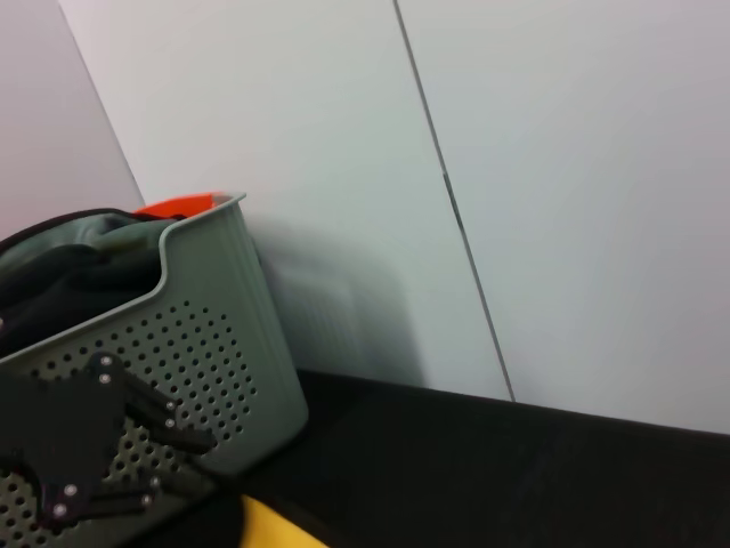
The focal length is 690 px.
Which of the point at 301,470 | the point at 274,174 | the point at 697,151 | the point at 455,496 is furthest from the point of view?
the point at 274,174

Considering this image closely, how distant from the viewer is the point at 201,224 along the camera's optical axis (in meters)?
0.48

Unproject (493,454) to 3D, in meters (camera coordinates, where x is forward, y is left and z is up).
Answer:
(0.464, -0.081, -0.119)

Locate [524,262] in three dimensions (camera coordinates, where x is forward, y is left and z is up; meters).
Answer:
(0.467, -0.102, 0.010)

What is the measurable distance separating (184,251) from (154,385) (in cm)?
9.3

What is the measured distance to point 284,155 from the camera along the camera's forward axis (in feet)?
1.94

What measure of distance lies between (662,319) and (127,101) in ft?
1.85

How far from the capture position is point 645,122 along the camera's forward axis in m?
0.38

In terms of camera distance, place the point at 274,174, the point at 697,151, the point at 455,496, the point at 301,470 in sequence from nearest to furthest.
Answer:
the point at 697,151, the point at 455,496, the point at 301,470, the point at 274,174

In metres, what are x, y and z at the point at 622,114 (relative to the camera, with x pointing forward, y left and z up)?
(0.382, -0.137, 0.089)

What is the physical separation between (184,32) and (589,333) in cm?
43.2

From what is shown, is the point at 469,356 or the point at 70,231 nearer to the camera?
the point at 469,356

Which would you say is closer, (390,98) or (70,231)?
(390,98)

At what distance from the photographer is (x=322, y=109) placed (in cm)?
53.7

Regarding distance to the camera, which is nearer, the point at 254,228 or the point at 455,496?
the point at 455,496

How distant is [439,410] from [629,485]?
16.9cm

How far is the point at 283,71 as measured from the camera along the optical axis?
0.55 m

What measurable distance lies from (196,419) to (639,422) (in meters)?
0.30

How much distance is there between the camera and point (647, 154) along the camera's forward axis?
1.252ft

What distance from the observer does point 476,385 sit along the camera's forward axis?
55.0 centimetres

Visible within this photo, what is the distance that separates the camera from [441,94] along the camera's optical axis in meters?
0.46

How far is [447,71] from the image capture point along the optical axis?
0.45 metres
